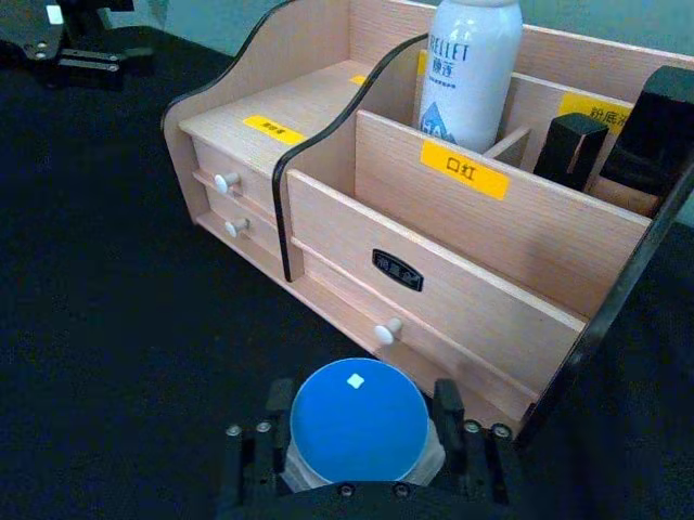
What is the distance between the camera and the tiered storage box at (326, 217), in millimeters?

Around 224 mm.

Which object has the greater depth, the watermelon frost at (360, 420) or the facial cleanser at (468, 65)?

The facial cleanser.

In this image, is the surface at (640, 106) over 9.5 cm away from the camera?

Yes.

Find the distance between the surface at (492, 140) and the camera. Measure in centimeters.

Around 23.8 cm.

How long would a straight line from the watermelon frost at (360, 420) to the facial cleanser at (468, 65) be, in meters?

Around 0.167 m.

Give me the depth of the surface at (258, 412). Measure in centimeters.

Around 22.6 cm.

